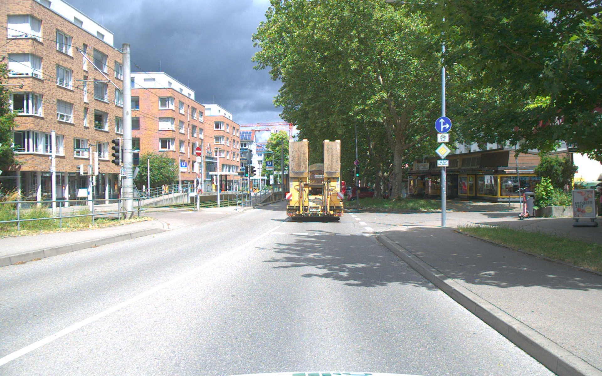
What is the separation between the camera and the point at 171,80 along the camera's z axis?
76.8 metres

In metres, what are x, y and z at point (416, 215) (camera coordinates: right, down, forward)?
(6.27, 1.64, 28.61)

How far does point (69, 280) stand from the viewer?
8.36 metres

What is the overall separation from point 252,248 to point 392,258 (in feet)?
12.3

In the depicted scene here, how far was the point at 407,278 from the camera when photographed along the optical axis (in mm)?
8855

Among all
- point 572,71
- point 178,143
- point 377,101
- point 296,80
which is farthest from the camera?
point 178,143

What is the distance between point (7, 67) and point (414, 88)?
27.2m

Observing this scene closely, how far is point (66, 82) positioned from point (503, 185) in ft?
122

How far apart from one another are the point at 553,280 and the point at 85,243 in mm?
9993

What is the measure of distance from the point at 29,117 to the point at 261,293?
123 ft

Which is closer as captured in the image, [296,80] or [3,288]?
[3,288]

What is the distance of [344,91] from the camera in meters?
33.8

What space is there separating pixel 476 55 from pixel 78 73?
144 feet

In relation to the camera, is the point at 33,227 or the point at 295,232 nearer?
the point at 33,227

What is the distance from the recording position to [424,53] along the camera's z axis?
8820 millimetres

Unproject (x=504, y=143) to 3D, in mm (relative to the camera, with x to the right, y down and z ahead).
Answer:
(3918, -776, 10016)

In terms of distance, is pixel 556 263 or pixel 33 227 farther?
pixel 33 227

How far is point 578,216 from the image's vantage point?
16936 millimetres

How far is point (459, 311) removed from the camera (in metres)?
6.32

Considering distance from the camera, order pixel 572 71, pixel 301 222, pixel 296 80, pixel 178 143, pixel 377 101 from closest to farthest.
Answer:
pixel 572 71
pixel 301 222
pixel 377 101
pixel 296 80
pixel 178 143

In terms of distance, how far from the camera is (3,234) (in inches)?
528

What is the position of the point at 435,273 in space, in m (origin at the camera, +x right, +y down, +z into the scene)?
(2.16, 1.41, 8.46)

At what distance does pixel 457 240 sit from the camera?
13.2 m
